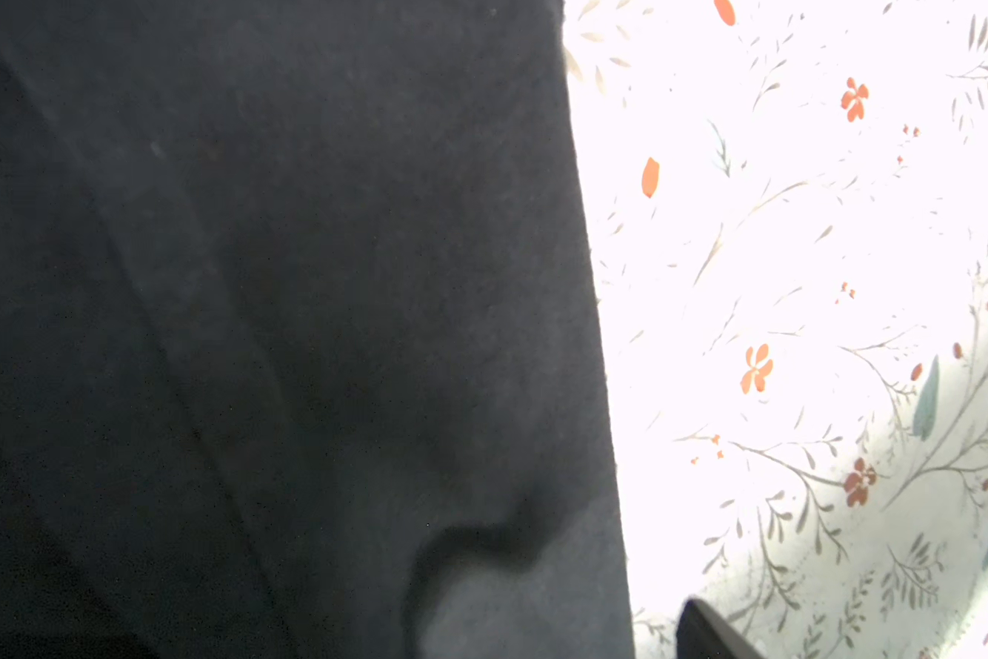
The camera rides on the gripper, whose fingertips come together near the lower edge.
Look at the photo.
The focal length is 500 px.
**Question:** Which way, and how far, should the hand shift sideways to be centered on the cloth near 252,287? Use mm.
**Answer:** My estimate is 35 millimeters to the left.

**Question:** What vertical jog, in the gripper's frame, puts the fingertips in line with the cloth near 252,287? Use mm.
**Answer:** You'd move 57 millimeters up.

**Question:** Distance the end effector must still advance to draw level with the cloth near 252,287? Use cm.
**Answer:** It's 2 centimeters.

